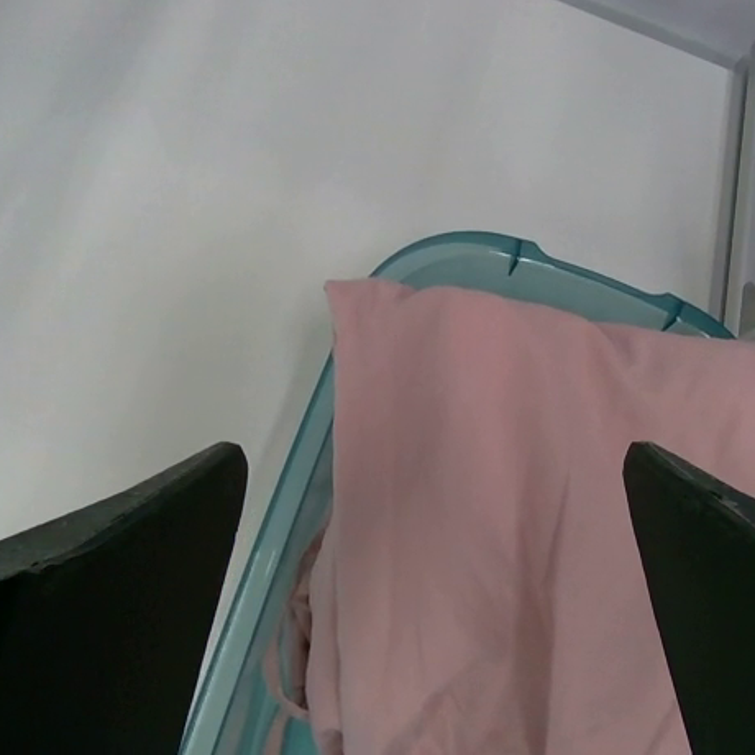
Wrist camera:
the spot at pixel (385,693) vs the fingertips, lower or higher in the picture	lower
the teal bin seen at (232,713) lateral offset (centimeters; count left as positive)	9.2
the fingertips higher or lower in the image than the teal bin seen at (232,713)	higher
